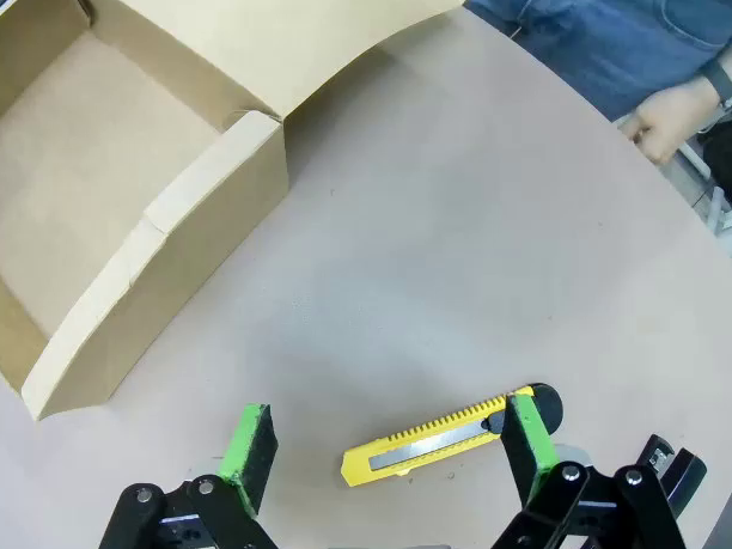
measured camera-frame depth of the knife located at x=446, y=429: 245 mm.
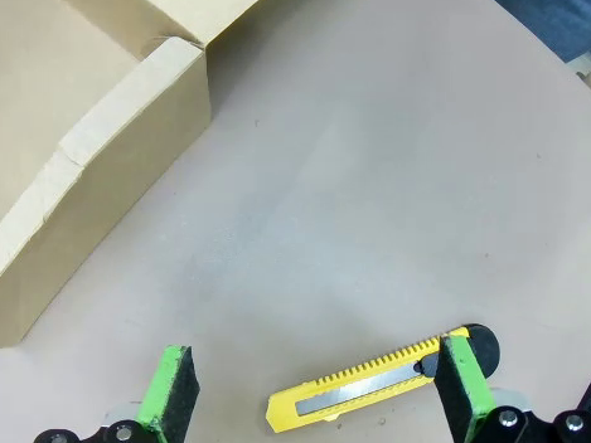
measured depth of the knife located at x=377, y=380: 252 mm.
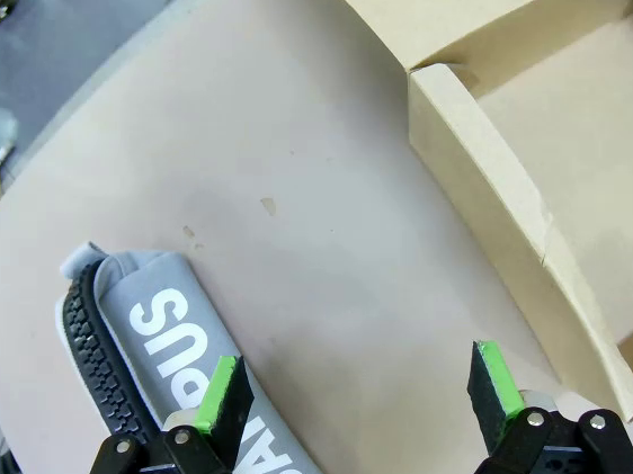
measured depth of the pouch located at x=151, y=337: 227 mm.
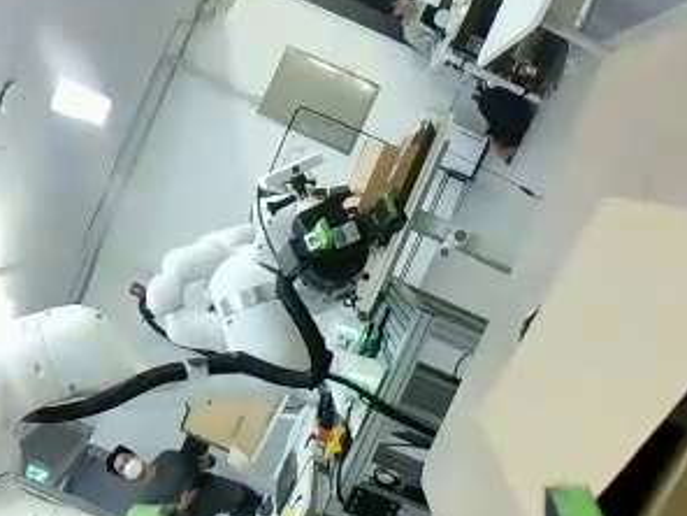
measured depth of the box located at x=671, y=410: 361 mm.
